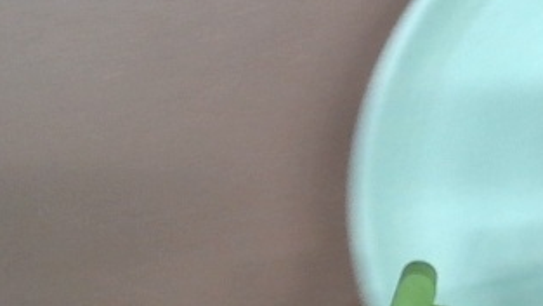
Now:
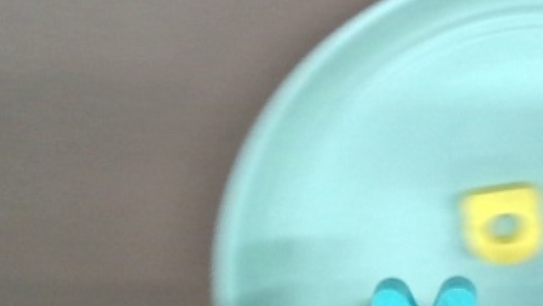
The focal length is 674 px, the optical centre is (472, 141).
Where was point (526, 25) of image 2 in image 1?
out of view
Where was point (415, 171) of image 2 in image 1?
[534, 107]
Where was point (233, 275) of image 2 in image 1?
[373, 243]
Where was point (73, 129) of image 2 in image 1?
[176, 129]
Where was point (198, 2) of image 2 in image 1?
out of view
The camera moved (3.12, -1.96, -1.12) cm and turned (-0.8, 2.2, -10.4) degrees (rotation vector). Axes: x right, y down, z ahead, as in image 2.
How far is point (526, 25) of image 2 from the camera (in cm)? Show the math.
Same point in image 1: out of view, so can't triangulate
Depth ≈ 20.3 cm
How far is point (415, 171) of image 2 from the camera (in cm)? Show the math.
Same point in image 1: (534, 107)
Lens distortion: small
With the camera's turn undone = (534, 107) rotated by (0.8, -2.2, 10.4) degrees = (514, 107)
Parallax in x = 514 − 415 = 99 px
Pixels from centre = 514 − 472 = 42 px
Depth = (focal length × move right − pixels from centre × move ahead) / parallax = (674 × 3.12 − 42 × (-1.12)) / 99 = (2102.88 − (-47.04)) / 99 = 2149.92 / 99 = 21.7 cm
